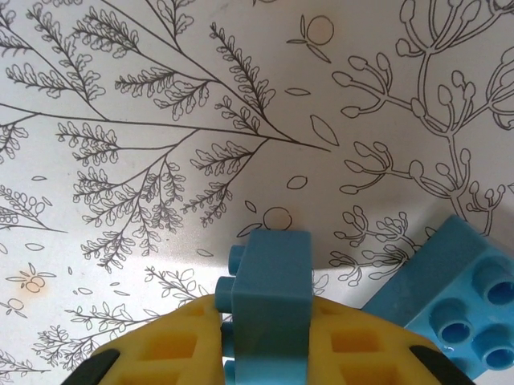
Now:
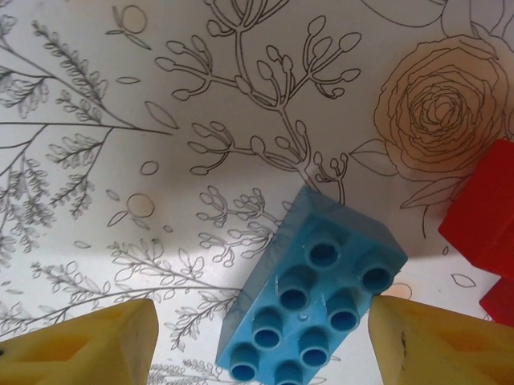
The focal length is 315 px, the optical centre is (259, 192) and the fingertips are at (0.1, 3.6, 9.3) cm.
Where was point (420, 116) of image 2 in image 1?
out of view
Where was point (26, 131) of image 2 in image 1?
[174, 133]
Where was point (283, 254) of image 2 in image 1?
[443, 285]
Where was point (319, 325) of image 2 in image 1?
[461, 356]
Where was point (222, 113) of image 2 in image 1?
[389, 134]
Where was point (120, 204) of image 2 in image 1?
[255, 216]
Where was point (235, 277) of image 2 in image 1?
[357, 296]
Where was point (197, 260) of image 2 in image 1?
[322, 277]
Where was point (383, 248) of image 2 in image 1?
out of view
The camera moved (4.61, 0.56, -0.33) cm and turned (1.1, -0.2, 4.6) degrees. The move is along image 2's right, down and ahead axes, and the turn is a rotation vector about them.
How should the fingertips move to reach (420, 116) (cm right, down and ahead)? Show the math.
Match in image 1: out of view, so can't triangulate
Estimated depth ≈ 9.0 cm
Right of the camera = (x - centre x) × depth / focal length = (420 - 259) × 9.0 / 315 = 4.6 cm
Down from the camera = (y - centre y) × depth / focal length = (116 - 192) × 9.0 / 315 = -2.2 cm
Offset = (right, down, depth) - fingertips = (4.6, -2.2, 9.0) - (0.1, 3.6, 9.3) = (4.5, -5.8, -0.3) cm
Between the fingers? no
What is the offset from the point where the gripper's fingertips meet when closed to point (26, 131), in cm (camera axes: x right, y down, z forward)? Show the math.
Match in image 1: (174, 133)
Lens distortion: small
With the camera's turn undone = (174, 133) rotated by (-1.1, 0.2, -4.6) degrees = (171, 146)
Parallax in x = 171 - 26 = 145 px
Pixels from centre = 171 - 259 = -88 px
Depth = (focal length × move right - pixels from centre × move ahead) / parallax = (315 × 4.61 - (-88) × (-0.33)) / 145 = (1452.15 - 29.04) / 145 = 1423.11 / 145 = 9.8 cm
Right of the camera ≈ -7.4 cm
Down from the camera ≈ -1.9 cm
Offset = (right, down, depth) - fingertips = (-7.4, -1.9, 9.8) - (0.1, 3.6, 9.3) = (-7.5, -5.5, 0.5) cm
Between the fingers? no
